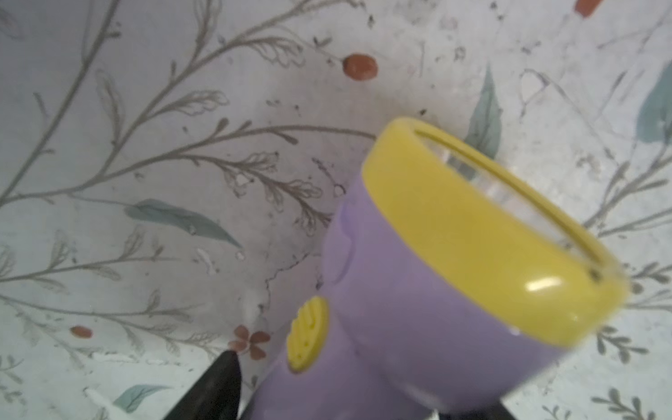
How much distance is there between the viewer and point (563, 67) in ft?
0.218

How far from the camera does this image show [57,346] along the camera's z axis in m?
0.118

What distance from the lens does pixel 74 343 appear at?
4.60 inches

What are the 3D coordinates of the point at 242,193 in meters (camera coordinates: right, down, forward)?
(-0.026, -0.005, 0.086)

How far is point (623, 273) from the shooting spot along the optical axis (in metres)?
0.087

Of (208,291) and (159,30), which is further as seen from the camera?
(208,291)

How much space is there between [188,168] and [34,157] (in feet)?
0.147

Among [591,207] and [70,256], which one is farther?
[70,256]

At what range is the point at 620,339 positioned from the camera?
97 mm

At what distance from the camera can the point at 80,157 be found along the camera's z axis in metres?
0.086

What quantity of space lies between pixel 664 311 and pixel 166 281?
0.155 metres

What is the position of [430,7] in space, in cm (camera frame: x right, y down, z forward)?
(2.1, -4.2, 6.4)

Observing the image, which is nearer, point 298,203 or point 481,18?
point 481,18

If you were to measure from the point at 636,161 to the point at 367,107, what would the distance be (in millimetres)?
68

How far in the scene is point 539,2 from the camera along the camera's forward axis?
62 millimetres

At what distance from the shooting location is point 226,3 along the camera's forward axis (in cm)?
6.8

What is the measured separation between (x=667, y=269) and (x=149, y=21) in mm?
151
